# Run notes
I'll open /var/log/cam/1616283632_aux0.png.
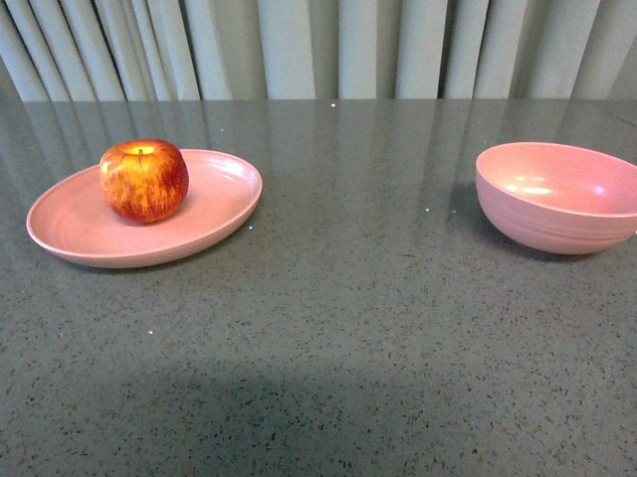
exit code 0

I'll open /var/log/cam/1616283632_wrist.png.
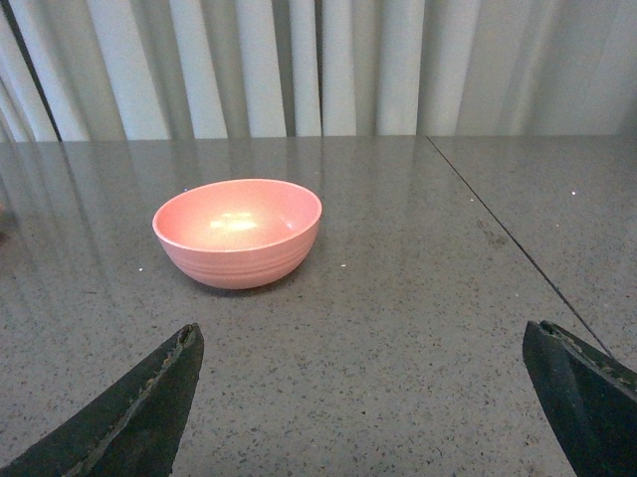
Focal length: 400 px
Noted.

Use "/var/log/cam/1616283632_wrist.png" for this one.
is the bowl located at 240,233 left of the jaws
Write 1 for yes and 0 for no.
1
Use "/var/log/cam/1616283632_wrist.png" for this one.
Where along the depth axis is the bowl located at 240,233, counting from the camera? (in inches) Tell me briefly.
15.3 inches or so.
